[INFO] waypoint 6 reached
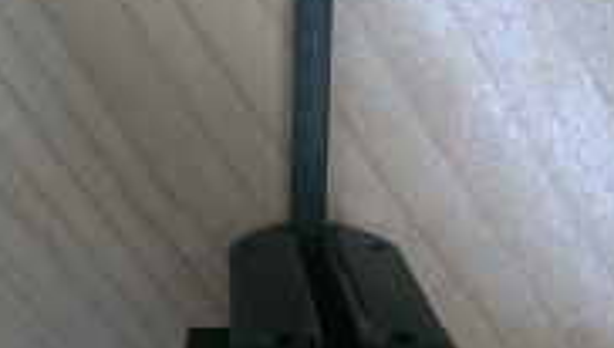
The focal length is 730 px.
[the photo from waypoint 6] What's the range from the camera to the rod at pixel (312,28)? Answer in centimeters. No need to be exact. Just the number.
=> 10
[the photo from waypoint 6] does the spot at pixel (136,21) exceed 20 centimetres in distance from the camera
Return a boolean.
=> false
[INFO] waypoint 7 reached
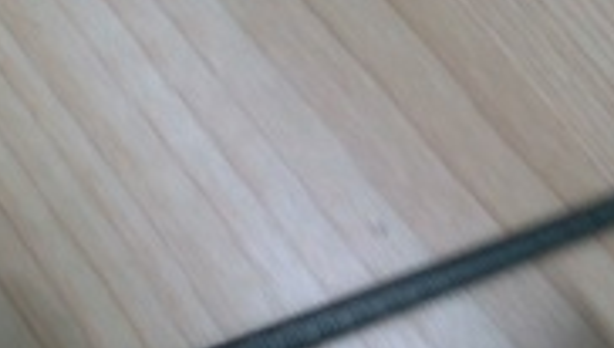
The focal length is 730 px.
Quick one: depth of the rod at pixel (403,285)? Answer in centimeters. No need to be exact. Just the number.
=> 10
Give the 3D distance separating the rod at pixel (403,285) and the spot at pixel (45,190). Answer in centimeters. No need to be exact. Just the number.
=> 5
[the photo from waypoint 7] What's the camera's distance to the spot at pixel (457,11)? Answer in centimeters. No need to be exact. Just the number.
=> 12
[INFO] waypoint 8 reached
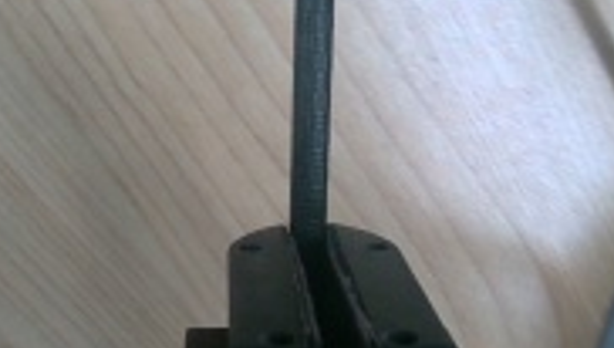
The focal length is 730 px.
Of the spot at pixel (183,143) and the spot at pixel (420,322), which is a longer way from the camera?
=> spot at pixel (183,143)
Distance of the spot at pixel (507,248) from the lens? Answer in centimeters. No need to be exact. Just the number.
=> 20
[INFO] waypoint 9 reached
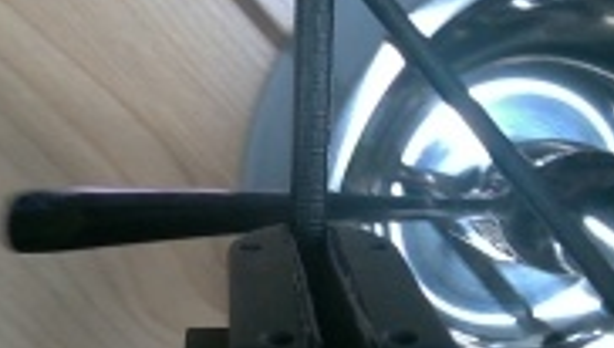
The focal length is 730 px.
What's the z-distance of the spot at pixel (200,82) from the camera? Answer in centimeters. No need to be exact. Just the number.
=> 20
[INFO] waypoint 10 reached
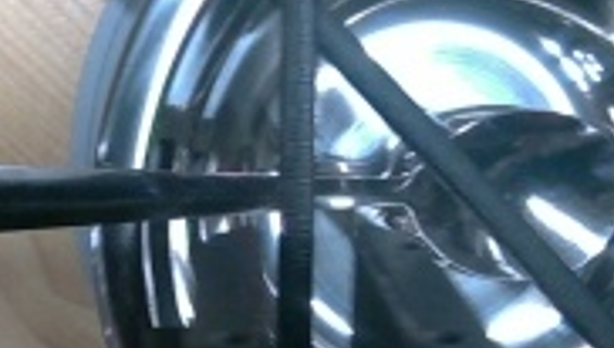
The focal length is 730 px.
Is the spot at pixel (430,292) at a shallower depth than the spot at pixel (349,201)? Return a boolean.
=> true
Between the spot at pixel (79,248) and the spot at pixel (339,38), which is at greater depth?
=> spot at pixel (79,248)
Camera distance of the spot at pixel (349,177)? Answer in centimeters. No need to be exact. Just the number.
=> 15
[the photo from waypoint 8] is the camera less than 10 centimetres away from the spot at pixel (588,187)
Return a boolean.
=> false
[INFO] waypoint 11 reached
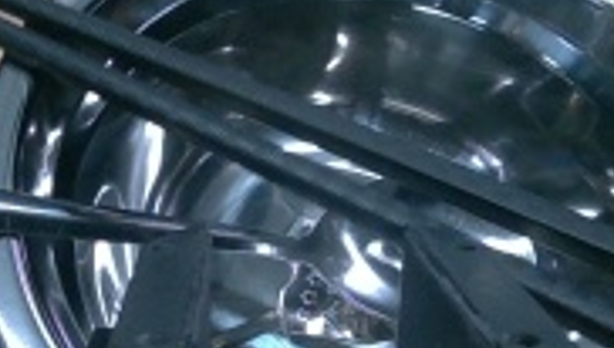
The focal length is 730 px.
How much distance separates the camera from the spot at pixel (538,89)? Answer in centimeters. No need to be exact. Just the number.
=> 16
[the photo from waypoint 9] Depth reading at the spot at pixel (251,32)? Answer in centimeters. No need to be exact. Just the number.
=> 20
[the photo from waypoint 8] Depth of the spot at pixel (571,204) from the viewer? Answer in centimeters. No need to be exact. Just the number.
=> 20
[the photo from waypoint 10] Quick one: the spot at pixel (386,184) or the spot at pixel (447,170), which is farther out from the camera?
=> spot at pixel (386,184)
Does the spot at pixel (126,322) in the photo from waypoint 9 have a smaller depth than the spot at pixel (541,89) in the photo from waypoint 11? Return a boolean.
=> false
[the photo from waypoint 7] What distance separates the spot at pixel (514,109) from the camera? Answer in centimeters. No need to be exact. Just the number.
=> 12
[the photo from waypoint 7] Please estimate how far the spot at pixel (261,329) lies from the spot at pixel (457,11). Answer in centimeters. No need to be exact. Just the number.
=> 6
